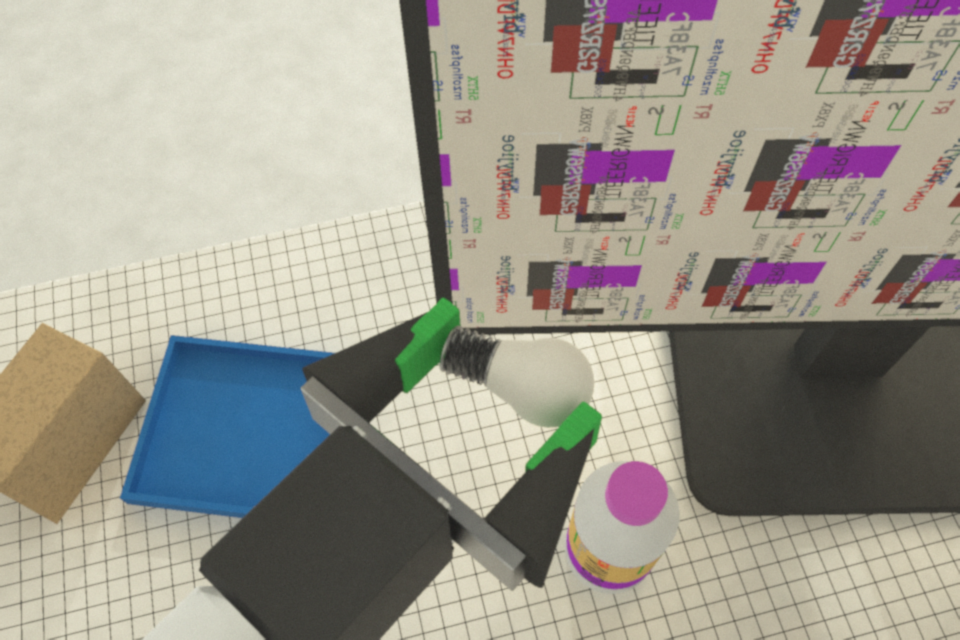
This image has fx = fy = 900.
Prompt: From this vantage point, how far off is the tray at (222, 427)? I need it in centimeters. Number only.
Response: 59.8

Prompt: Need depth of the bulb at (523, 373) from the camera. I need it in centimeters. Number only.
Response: 28.0

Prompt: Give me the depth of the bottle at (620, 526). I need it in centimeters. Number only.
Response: 45.8

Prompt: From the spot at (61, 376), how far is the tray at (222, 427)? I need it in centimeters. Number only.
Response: 10.7

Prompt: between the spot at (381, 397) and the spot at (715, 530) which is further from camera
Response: spot at (715, 530)

